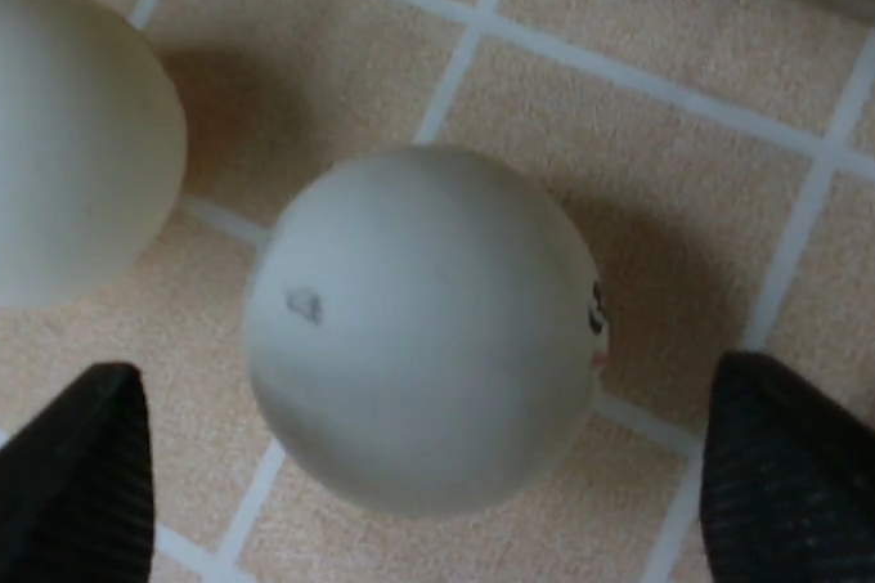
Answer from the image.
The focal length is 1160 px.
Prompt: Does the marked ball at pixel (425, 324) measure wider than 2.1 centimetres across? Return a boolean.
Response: true

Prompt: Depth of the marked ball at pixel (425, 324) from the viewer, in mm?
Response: around 112 millimetres

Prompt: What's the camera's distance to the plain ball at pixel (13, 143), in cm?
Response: around 13.0 centimetres

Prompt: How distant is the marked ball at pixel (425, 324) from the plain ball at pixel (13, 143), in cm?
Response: around 5.2 centimetres

